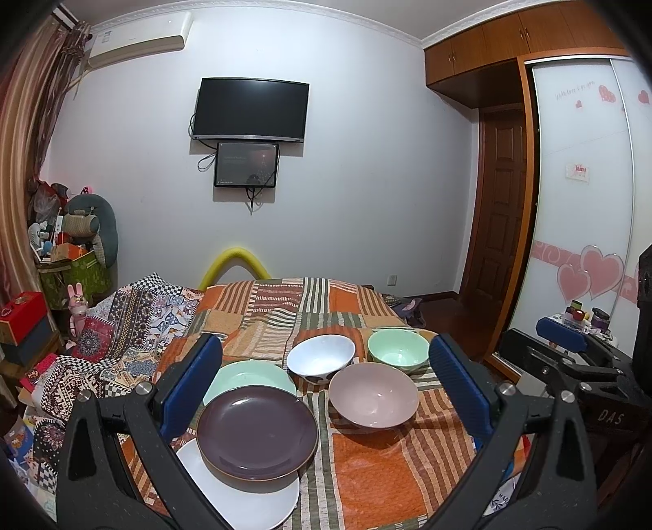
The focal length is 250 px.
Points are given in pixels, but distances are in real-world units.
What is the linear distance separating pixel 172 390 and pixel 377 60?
7.381 ft

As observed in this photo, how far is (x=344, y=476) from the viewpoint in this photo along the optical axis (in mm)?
266

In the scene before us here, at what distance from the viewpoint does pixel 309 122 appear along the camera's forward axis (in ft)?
4.969

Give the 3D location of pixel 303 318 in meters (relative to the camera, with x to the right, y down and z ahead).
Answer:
(-0.076, 0.176, 0.786)

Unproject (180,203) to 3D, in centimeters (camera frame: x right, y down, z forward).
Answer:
(-95.4, -39.2, 139.3)

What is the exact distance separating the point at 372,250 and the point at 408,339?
1432 mm

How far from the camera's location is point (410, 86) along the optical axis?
5.401 feet

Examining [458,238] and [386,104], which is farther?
[458,238]

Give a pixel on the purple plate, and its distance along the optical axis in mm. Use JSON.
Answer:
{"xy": [257, 433], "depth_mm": 316}

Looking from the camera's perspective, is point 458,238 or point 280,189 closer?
point 280,189

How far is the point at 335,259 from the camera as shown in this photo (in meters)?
1.877

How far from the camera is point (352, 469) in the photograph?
27.9cm

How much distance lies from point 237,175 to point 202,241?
49.3cm

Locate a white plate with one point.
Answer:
(245,502)

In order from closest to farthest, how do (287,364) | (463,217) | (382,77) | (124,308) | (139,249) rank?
(287,364)
(124,308)
(139,249)
(382,77)
(463,217)

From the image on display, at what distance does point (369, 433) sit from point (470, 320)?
6.798 feet

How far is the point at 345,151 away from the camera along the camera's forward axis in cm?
165.5

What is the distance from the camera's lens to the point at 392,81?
1590mm

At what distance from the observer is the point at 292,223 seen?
1.685 m
